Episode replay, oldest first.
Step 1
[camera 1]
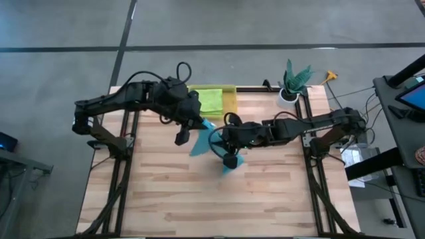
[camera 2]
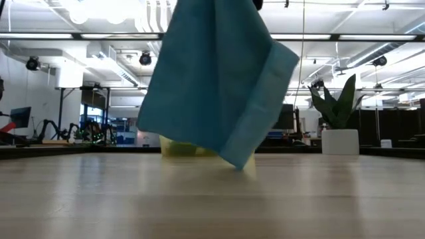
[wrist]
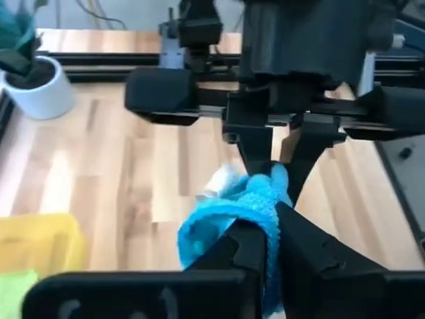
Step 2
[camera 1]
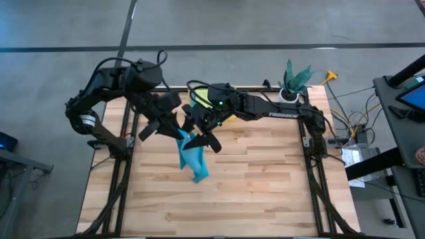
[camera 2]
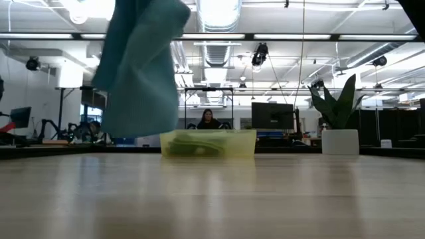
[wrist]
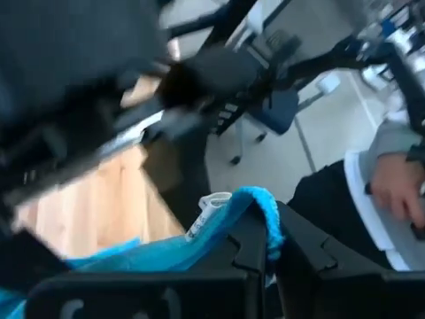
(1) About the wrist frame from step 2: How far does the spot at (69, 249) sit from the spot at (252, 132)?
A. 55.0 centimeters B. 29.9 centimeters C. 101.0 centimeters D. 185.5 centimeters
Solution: D
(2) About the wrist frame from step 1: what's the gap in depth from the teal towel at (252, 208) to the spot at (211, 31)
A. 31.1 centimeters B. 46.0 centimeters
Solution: B
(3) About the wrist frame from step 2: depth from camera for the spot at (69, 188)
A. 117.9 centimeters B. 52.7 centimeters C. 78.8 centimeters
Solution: B
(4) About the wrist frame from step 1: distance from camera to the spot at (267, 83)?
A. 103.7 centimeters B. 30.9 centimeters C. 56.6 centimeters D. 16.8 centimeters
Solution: D
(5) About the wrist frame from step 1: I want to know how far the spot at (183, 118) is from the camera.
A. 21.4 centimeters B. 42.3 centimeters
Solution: A
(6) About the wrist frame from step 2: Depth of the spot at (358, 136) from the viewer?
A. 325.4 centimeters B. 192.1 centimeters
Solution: A
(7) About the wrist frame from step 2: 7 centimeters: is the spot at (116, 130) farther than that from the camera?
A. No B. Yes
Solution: B
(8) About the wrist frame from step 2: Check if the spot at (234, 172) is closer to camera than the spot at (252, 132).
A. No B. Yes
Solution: B
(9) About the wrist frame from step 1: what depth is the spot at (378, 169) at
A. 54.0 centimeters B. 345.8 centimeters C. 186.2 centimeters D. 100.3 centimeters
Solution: A
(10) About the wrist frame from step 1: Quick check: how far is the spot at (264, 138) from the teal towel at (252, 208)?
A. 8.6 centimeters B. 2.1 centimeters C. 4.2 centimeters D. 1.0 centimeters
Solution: A
